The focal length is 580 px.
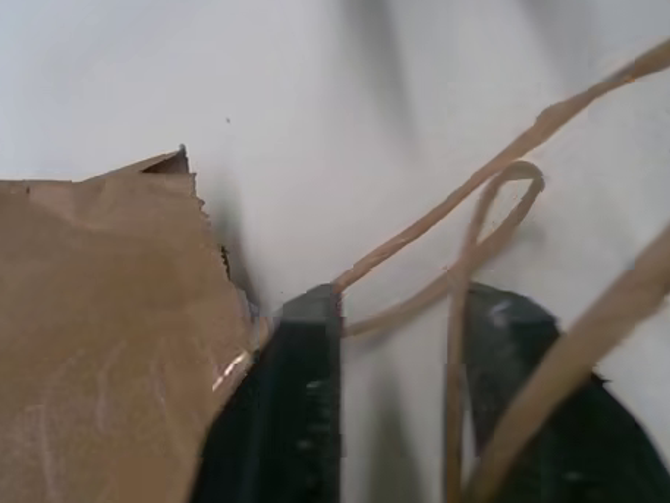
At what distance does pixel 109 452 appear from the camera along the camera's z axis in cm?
11.4

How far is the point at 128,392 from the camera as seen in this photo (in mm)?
120

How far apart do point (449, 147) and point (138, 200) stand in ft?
0.30

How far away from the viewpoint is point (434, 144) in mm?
184

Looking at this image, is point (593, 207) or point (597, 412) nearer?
point (597, 412)

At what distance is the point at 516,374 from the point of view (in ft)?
0.23

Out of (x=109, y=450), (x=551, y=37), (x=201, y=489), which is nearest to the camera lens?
(x=201, y=489)

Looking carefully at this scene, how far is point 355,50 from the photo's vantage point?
9.05 inches

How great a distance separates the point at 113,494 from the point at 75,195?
0.08 meters

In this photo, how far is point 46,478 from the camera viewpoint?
11.2cm

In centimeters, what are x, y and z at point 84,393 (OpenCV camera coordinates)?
(-5.1, 2.9, 12.0)

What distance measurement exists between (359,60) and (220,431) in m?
0.18

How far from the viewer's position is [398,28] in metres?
0.23

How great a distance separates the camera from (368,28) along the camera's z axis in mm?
234

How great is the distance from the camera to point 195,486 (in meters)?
0.06

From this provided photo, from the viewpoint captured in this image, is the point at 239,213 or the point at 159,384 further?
the point at 239,213

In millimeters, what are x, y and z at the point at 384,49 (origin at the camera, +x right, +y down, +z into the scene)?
(19, -78, 222)

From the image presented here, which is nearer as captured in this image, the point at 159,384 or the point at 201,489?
the point at 201,489

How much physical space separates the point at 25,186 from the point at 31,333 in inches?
1.92

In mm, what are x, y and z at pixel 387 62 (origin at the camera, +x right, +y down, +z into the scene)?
(20, -71, 218)

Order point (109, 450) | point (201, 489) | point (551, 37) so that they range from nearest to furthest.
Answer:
point (201, 489)
point (109, 450)
point (551, 37)

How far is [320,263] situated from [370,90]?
0.245 ft

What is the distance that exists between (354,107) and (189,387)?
0.13 m
